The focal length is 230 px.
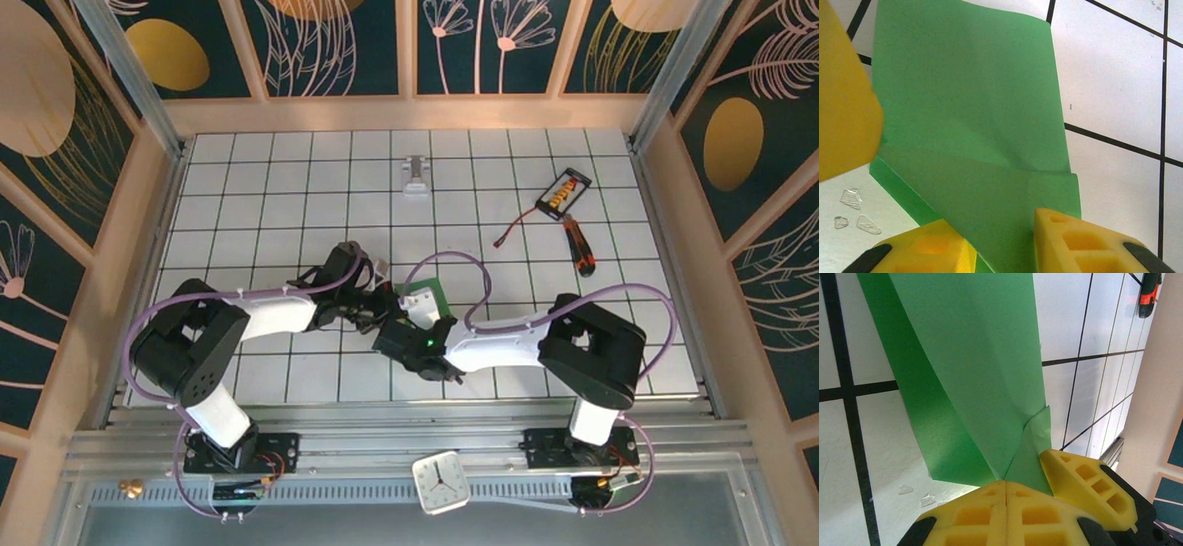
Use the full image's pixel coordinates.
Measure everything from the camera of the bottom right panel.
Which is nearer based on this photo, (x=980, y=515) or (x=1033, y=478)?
(x=980, y=515)

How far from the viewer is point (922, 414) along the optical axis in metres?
0.099

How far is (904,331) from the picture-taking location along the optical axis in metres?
0.084

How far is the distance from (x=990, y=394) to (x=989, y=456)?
0.118 ft

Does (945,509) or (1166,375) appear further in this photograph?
(1166,375)

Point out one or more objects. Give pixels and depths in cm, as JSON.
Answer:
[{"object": "paper", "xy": [973, 375], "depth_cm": 11.4}]

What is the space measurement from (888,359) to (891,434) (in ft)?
0.100

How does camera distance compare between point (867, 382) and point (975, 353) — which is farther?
point (975, 353)

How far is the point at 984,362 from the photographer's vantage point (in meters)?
0.118

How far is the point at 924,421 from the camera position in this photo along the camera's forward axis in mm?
101

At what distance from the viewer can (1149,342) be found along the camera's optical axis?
1.768ft

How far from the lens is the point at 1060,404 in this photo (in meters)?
0.219

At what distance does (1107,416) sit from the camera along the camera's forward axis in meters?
0.398

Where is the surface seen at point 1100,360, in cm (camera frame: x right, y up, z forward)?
(12.5, 6.3, 27.9)

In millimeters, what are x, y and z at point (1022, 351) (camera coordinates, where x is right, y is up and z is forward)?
(14, 37, 141)

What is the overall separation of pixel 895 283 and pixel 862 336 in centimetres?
2.2

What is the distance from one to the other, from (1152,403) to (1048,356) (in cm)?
53.0

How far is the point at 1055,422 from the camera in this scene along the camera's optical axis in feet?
0.728
